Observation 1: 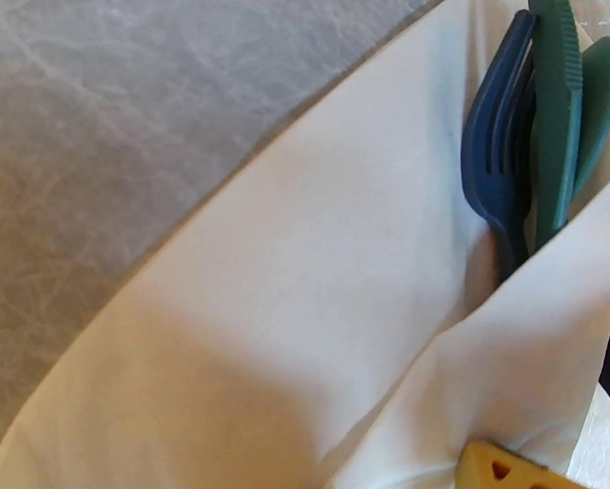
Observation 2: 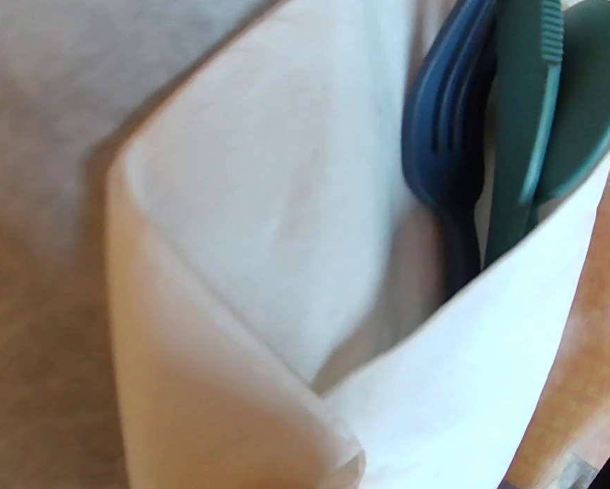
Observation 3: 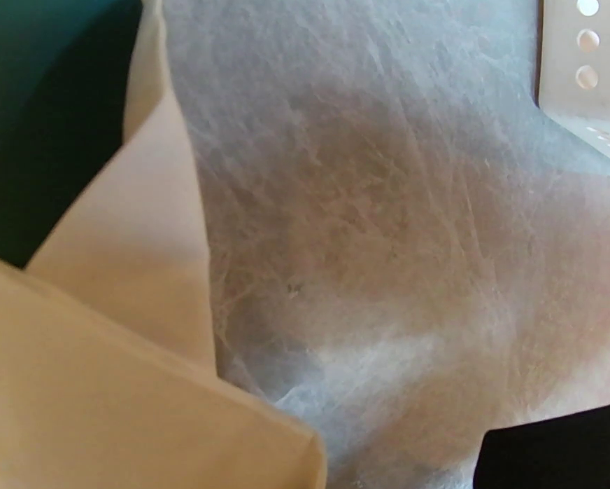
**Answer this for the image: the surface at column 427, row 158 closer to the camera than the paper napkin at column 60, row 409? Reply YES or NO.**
NO

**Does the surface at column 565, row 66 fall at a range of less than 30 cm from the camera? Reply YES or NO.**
YES

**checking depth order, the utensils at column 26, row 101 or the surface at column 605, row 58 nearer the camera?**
utensils at column 26, row 101

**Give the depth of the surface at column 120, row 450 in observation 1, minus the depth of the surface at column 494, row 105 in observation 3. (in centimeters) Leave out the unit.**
-7.3

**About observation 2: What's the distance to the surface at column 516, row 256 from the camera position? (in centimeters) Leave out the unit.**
7.7

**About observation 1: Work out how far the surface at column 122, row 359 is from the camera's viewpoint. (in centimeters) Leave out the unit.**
6.7

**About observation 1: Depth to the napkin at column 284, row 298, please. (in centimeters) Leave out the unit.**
7.9

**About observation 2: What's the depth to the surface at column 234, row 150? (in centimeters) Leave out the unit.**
6.2

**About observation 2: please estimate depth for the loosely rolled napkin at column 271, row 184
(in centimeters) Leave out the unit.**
6.6

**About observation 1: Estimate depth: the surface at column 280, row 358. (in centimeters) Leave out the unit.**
8.0

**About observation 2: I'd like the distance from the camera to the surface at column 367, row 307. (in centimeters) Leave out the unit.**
7.7

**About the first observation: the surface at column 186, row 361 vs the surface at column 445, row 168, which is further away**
surface at column 445, row 168

